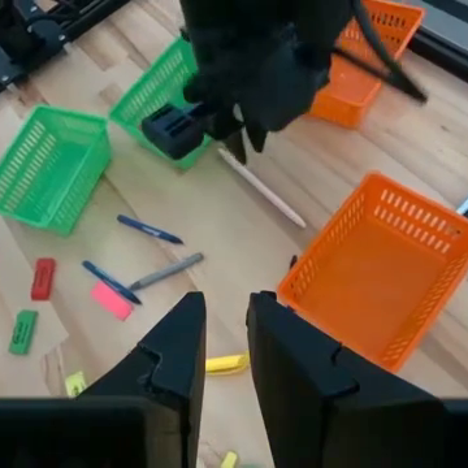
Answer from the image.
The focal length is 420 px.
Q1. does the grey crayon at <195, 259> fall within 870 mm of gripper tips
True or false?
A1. True.

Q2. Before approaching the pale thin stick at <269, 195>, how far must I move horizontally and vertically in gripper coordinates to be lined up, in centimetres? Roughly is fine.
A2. It's 8 cm right and 7 cm down in the gripper's frame.

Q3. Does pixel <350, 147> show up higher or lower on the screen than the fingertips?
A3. In the image, pixel <350, 147> appears higher than the fingertips.

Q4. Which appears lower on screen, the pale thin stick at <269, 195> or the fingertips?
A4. In the picture, the fingertips appear lower than the pale thin stick at <269, 195>.

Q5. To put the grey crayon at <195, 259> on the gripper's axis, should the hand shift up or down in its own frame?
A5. In the tool frame, the vertical direction toward the grey crayon at <195, 259> is down.

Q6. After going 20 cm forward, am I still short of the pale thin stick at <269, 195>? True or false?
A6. True.

